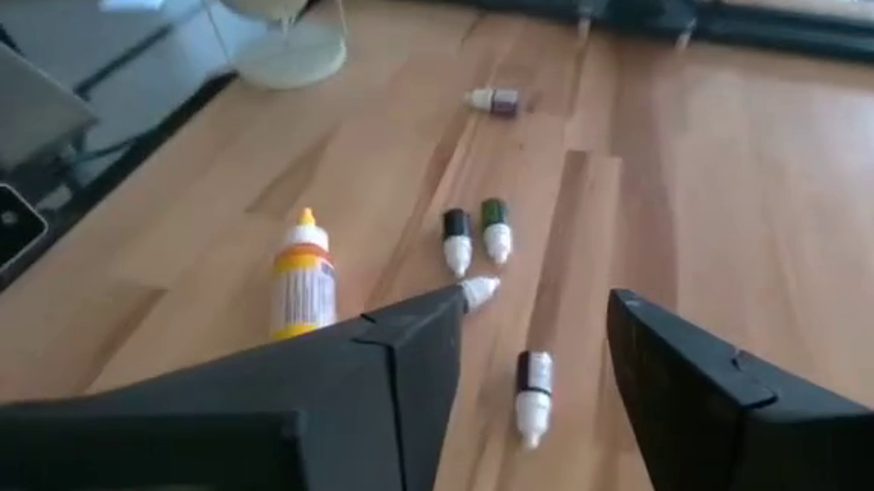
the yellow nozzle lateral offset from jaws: 13.0 cm left
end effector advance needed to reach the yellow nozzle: 19.8 cm
